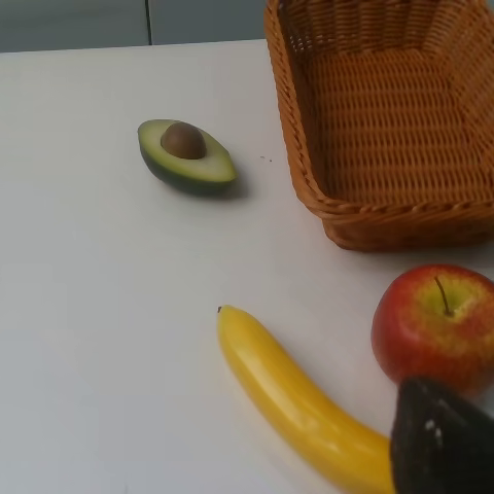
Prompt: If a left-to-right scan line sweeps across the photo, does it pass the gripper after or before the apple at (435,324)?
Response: before

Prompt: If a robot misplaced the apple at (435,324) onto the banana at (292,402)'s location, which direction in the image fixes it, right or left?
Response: right

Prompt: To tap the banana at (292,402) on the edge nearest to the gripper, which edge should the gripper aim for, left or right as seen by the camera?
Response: left

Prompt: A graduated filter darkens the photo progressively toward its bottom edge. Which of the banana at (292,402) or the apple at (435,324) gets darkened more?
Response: the banana

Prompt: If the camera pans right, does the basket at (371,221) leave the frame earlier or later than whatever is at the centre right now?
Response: later

